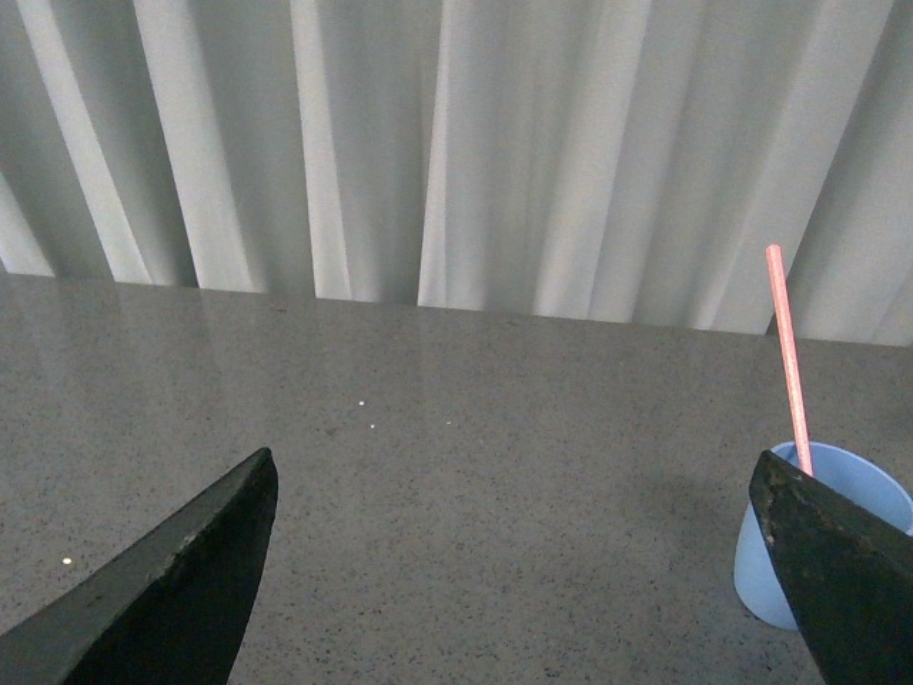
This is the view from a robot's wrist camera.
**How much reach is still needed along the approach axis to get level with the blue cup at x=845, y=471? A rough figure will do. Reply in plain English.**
Along where the gripper points, the separation between its tips and the blue cup at x=845, y=471 is 18cm.

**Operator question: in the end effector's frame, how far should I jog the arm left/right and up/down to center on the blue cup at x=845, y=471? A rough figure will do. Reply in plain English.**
To line the gripper up with the blue cup at x=845, y=471 in its own frame, it should move 23cm to the right and 17cm down.

